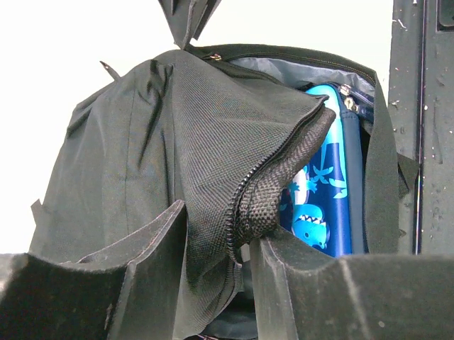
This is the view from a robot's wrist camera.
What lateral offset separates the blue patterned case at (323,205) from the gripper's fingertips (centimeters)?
right: 8.7 centimeters
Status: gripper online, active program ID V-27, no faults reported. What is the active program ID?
The active program ID is V-27.
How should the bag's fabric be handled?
Grip the fabric gently and keep it clear of the zipper teeth so it doesn't snag.
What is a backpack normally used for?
It is used to carry belongings, usually on the back.
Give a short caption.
Gripper holding an open dark backpack
